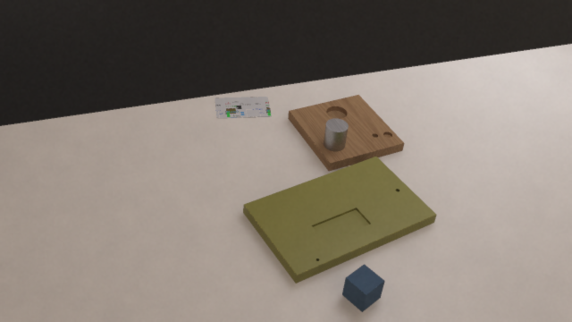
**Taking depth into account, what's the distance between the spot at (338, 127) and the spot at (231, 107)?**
approx. 194 millimetres

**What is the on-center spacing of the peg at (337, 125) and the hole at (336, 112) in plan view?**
approx. 80 millimetres

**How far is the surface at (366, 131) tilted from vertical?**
approx. 90 degrees

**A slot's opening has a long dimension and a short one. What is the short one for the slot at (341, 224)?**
approx. 33 millimetres

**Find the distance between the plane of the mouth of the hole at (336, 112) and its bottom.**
approx. 8 millimetres

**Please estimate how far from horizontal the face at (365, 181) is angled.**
approx. 0 degrees

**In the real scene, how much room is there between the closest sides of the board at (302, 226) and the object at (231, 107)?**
approx. 166 millimetres

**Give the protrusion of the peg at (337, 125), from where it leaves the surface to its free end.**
approx. 36 millimetres

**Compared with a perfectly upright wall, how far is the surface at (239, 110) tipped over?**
approx. 90 degrees

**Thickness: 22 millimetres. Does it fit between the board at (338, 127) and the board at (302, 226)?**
nope

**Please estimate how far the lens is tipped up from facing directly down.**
approx. 49 degrees

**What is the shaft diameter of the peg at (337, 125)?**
approx. 32 millimetres

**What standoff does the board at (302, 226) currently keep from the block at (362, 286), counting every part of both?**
approx. 33 millimetres

